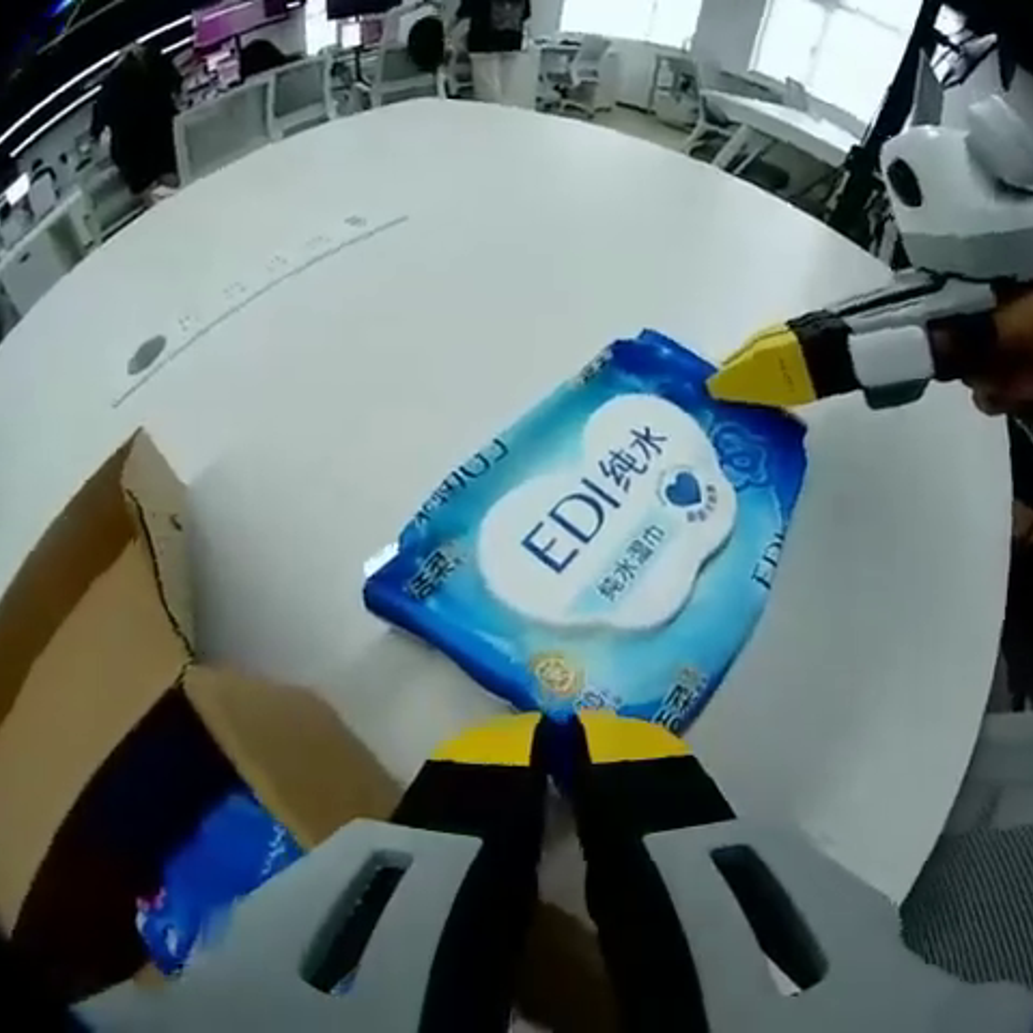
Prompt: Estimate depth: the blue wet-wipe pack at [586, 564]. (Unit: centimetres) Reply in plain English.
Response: 15.2cm, roughly.

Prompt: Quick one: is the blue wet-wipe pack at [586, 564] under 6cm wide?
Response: No

